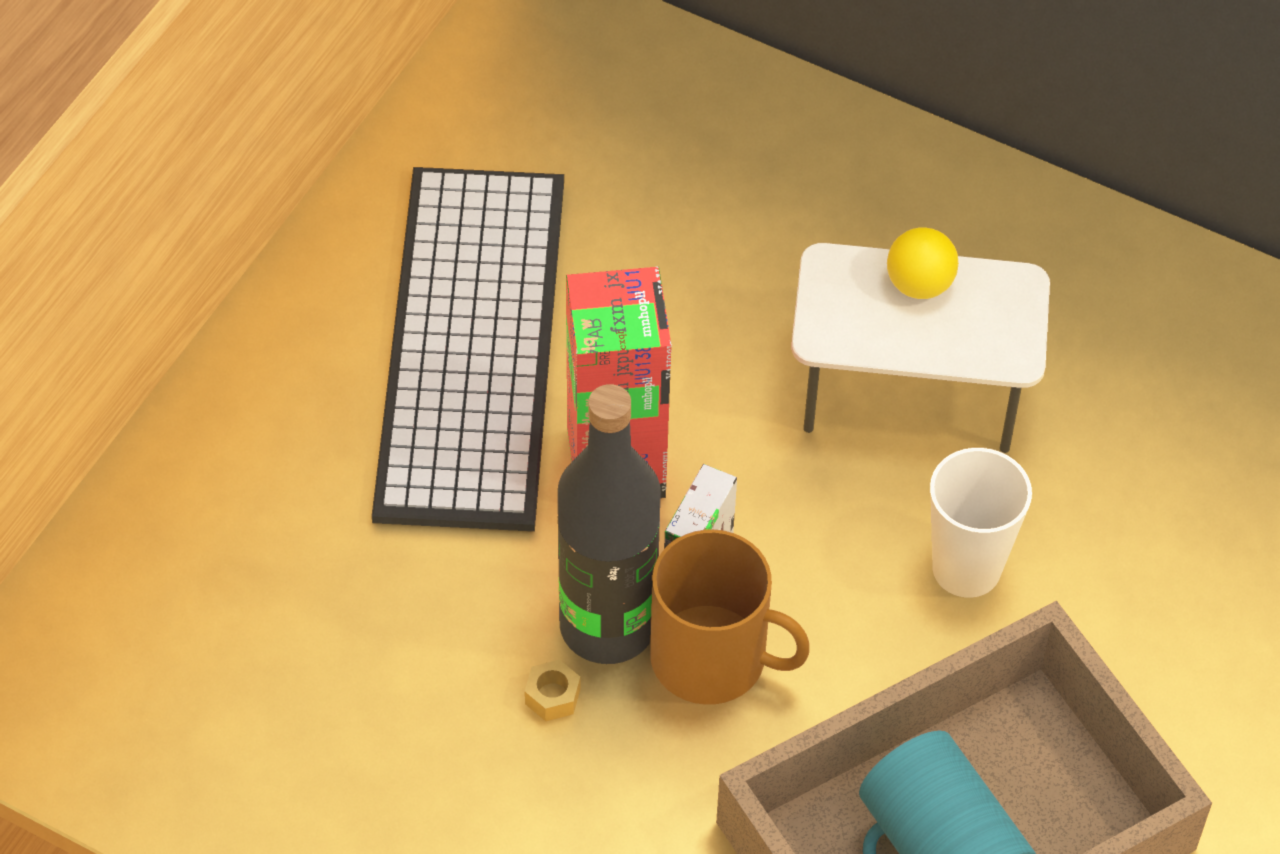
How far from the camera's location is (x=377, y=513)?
8.377 feet

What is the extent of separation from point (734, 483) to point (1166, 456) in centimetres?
37.6

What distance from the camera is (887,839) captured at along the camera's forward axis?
2.407 metres

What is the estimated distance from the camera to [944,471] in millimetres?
2476

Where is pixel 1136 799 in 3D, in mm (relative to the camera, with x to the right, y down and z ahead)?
(375, 282, 2429)

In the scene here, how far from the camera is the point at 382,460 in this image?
2.582 metres

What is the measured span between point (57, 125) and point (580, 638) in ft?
1.820

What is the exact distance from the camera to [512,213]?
2.723 metres

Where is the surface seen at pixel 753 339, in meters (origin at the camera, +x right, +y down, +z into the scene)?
(0.094, -0.073, 2.672)

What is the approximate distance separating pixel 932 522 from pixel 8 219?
0.736m

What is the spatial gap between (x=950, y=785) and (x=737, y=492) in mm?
366

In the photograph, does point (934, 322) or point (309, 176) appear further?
point (309, 176)

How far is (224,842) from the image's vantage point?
2.402 meters

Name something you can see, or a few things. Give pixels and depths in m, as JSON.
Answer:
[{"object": "keyboard", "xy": [470, 351], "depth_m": 2.644}, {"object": "ball", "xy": [922, 263], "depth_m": 2.517}]

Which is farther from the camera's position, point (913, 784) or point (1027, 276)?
point (1027, 276)

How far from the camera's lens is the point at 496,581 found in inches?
99.81

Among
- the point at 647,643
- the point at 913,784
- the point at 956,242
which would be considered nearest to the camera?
the point at 913,784

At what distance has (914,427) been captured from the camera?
2624mm
